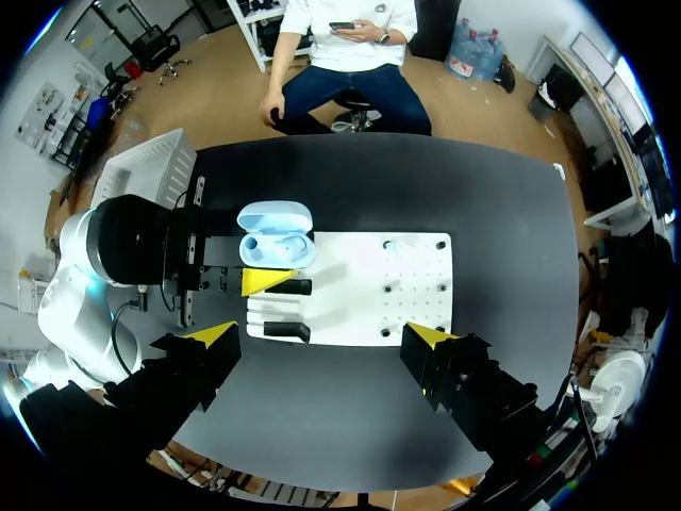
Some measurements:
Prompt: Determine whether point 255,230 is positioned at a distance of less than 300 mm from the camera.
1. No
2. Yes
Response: 2. Yes

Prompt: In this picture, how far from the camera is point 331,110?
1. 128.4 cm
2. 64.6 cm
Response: 1. 128.4 cm

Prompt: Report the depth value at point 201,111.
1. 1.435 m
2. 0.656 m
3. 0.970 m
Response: 1. 1.435 m

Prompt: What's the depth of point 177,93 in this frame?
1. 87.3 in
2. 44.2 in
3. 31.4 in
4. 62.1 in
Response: 4. 62.1 in

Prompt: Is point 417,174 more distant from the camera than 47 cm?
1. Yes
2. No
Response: 2. No

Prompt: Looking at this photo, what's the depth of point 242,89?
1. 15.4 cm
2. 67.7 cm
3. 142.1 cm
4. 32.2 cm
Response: 3. 142.1 cm

